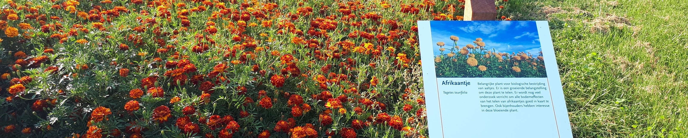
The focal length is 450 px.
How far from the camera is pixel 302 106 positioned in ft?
8.50

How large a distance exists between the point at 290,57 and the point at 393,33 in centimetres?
100

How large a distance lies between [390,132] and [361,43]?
112cm

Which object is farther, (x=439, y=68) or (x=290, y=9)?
(x=290, y=9)

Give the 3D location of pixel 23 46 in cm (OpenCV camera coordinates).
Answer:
(-197, -14, 278)

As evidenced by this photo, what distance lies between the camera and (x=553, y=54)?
8.00 ft

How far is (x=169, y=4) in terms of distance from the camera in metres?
3.56

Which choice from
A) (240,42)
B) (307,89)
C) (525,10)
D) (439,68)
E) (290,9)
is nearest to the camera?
(439,68)

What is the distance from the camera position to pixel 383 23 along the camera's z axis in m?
3.73

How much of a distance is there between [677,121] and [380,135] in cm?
200

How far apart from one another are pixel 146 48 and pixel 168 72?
615mm

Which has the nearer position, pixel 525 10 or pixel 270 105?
pixel 270 105

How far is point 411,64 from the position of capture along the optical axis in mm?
3395

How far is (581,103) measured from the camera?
125 inches

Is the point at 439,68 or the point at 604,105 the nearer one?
the point at 439,68

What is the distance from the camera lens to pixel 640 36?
3.97m

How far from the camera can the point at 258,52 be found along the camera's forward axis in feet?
9.31

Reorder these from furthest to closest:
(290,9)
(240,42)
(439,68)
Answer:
(290,9) → (240,42) → (439,68)

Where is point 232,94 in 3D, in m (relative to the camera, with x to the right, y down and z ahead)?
(-0.61, 0.14, 2.50)

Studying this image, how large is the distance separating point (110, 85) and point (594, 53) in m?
3.47

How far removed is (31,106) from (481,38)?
2.48 metres

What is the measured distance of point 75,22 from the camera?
10.9 feet

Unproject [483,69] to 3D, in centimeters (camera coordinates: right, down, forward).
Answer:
(72, 0, 234)
